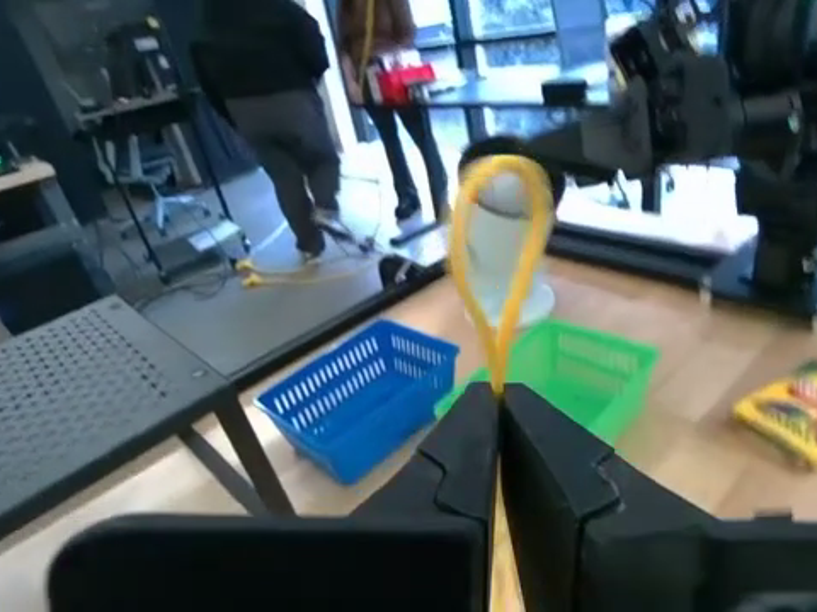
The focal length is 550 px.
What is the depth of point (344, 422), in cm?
51.2
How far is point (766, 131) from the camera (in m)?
0.394
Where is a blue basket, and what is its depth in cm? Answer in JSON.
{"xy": [348, 407], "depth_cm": 52.5}
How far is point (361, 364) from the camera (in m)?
0.543
